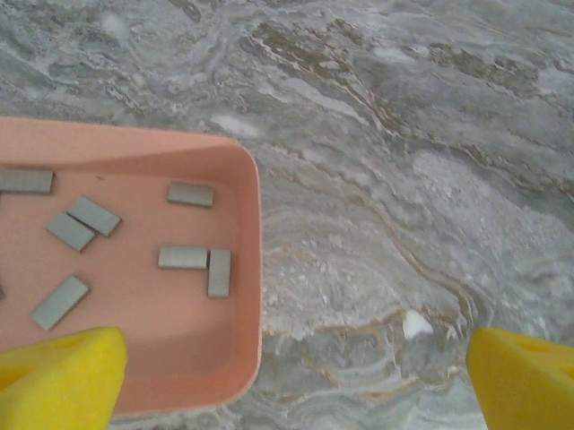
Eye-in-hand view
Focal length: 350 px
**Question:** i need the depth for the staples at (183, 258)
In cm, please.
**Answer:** The staples at (183, 258) sits about 20.2 centimeters away.

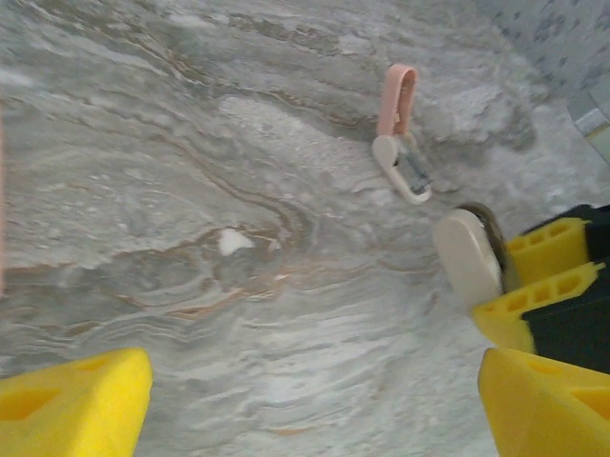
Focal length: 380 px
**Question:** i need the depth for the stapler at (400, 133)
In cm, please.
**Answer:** The stapler at (400, 133) sits about 32.2 centimeters away.

